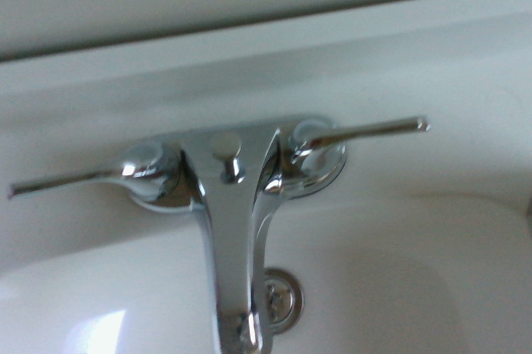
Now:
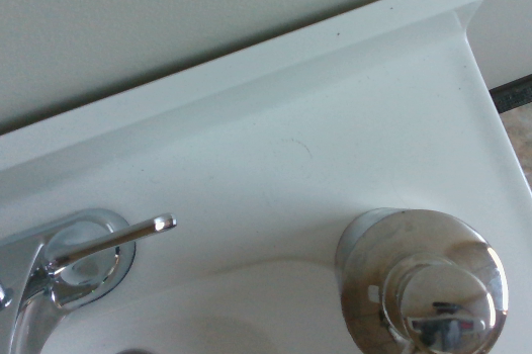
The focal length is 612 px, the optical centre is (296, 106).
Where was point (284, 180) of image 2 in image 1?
[492, 125]
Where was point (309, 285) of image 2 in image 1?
[502, 225]
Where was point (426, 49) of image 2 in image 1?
out of view
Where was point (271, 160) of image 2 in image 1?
[483, 104]
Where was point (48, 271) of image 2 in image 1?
[295, 151]
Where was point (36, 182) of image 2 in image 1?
[273, 80]
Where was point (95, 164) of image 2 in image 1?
[324, 75]
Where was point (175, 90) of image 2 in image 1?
[437, 14]
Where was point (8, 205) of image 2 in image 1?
[240, 96]
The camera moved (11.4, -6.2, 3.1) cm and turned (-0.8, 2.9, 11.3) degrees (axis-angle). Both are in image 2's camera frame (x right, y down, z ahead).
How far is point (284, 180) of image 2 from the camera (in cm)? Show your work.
In image 1: (492, 125)
Lens distortion: small
Without the rotation = (492, 125) rotated by (0.8, -2.9, -11.3) degrees = (458, 81)
Shift in x = 458 − 284 = 174 px
Pixels from centre = 458 − 296 = 162 px
Depth = (focal length × move right − pixels from centre × move ahead) ÷ shift = (612 × 11.4 − 162 × 3.1) ÷ 174 = (6976.8 − 502.2) ÷ 174 = 6474.6 ÷ 174 = 37.2 cm
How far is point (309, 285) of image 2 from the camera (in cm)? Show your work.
In image 1: (502, 225)
Lens distortion: small
Without the rotation = (502, 225) rotated by (0.8, -2.9, -11.3) degrees = (486, 176)
Shift in x = 486 − 309 = 177 px
Pixels from centre = 486 − 296 = 190 px
Depth = (focal length × move right − pixels from centre × move ahead) ÷ shift = (612 × 11.4 − 190 × 3.1) ÷ 177 = (6976.8 − 589) ÷ 177 = 6387.8 ÷ 177 = 36.1 cm
